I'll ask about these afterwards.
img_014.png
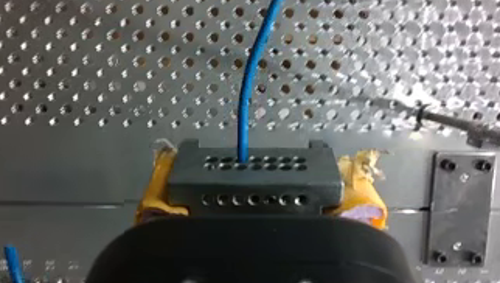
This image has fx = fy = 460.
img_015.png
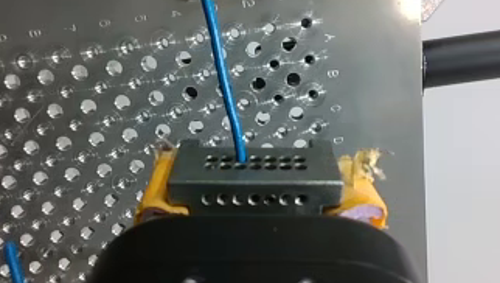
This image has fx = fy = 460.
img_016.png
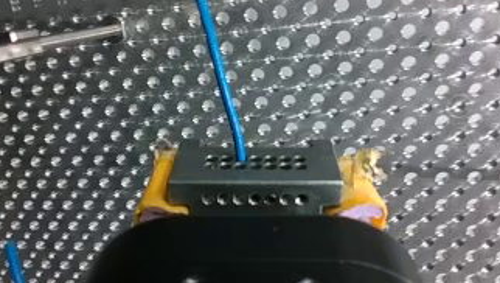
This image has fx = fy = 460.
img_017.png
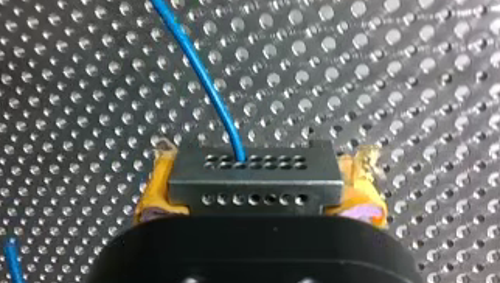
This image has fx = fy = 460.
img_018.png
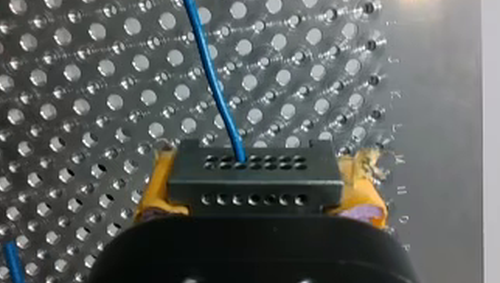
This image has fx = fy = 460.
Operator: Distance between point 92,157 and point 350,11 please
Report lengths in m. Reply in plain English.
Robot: ~0.176 m
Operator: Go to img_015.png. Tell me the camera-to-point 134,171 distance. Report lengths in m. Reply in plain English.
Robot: 0.288 m.
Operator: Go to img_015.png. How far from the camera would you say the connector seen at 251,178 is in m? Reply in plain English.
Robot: The connector seen at 251,178 sits about 0.116 m away.
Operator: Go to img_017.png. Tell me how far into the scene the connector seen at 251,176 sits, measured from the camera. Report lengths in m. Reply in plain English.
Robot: Its depth is about 0.117 m.
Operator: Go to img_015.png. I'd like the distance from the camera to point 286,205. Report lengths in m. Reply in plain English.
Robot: Around 0.117 m.
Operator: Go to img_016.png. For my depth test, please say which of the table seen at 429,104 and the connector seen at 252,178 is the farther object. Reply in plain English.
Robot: That's the table.
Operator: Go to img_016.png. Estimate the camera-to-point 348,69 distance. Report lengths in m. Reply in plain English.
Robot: Close to 0.310 m.
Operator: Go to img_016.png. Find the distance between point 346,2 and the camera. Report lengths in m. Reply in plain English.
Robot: Looks like 0.297 m.
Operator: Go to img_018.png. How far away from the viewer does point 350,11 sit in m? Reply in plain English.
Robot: Approximately 0.260 m.
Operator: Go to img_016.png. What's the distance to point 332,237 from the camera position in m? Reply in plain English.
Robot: Approximately 0.083 m.
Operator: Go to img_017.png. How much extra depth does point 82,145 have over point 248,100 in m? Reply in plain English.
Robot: It's 0.051 m farther away.
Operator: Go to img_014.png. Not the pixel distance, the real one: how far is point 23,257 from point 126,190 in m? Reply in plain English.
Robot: 0.109 m
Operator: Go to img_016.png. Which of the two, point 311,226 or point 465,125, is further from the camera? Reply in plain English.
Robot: Point 465,125 is farther.
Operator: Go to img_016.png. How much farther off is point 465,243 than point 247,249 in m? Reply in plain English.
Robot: I'd say 0.252 m.
